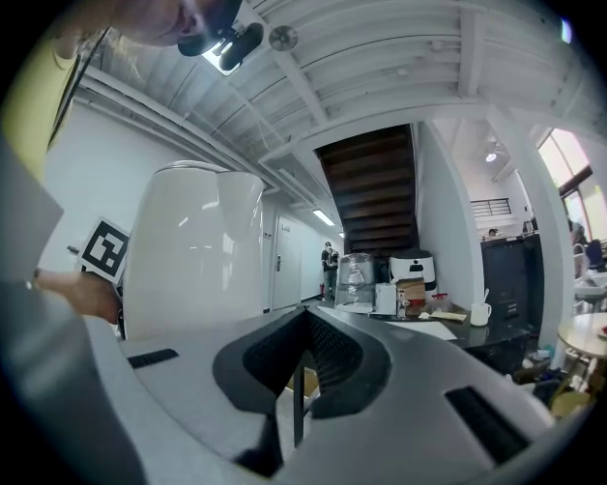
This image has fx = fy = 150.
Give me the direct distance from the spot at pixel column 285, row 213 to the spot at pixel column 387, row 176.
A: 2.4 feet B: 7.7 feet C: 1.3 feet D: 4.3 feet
B
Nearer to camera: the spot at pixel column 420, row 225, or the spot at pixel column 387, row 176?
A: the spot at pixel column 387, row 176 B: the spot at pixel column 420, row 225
A
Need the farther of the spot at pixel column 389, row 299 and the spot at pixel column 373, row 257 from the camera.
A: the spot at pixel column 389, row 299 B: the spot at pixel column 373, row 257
B
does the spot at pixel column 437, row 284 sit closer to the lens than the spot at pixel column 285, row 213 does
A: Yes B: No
A
